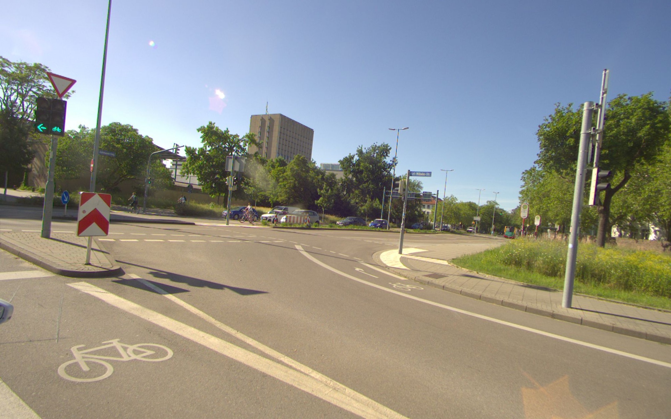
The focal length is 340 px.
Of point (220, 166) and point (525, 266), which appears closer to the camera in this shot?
point (525, 266)

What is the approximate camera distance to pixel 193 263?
826 cm

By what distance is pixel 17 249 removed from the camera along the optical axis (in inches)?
267

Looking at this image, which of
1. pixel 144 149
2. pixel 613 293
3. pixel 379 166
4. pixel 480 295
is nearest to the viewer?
pixel 480 295

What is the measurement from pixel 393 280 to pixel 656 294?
7661mm

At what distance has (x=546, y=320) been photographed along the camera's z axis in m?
7.20

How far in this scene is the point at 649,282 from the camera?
10090 mm

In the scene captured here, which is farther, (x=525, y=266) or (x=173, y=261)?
(x=525, y=266)

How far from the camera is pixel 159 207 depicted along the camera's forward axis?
127ft

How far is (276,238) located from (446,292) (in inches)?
370

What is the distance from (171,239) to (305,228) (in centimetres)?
1615

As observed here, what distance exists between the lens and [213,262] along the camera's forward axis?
8.76 m

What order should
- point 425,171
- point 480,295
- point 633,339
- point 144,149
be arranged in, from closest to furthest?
point 633,339
point 480,295
point 425,171
point 144,149

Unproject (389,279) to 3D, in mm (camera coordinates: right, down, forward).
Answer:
(1466, 1641, 9708)

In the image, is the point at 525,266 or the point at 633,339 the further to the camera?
the point at 525,266

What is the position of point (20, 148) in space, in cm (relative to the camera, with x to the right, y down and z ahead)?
(-2241, -481, 2443)

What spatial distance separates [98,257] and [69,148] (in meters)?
33.5

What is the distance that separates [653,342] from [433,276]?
508cm

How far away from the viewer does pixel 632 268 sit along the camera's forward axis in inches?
417

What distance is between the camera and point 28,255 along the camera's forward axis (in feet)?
21.0

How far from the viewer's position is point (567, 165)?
2207 centimetres

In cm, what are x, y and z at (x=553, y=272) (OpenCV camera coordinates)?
(719, 170, 1144)

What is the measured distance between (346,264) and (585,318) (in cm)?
633
